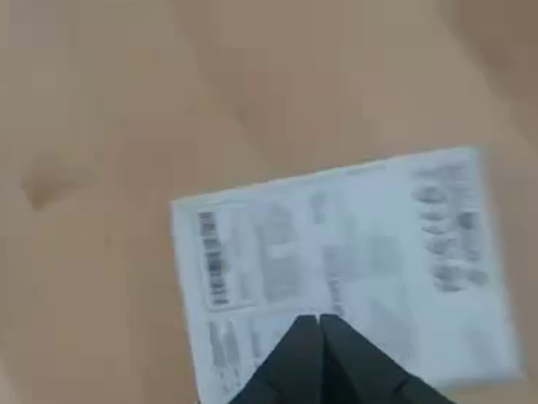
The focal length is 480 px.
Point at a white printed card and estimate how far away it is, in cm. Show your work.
Location: (350, 273)
Endpoints: (185, 313), (498, 260)
Size in pixels = √((498 - 185)² + (313 - 260)²) = 317 px
Physical size ≈ 11.9 cm
Depth = focal length × physical size / size in pixels = 480 × 11.9 / 317 = 18.0 cm
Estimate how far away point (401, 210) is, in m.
0.18
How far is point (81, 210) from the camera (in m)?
0.20
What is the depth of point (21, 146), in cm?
20.9
